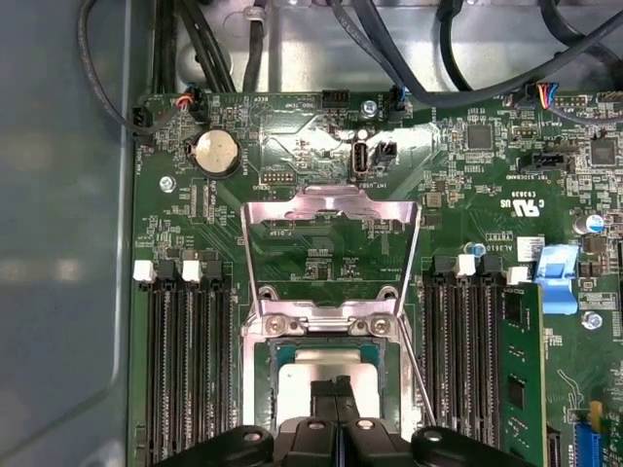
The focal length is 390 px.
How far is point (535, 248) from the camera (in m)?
0.18
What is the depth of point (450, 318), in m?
0.17
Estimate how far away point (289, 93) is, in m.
0.18
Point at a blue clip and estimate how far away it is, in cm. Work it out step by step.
Pixel: (555, 274)
Opposite edges: (555, 313), (557, 245)
Span in pixels = sqrt((557 - 555)**2 + (313 - 245)**2) = 68 px
True span ~ 3.0 cm
Depth = focal length * true span / span in pixels = 390 * 3.0 / 68 = 17.2 cm
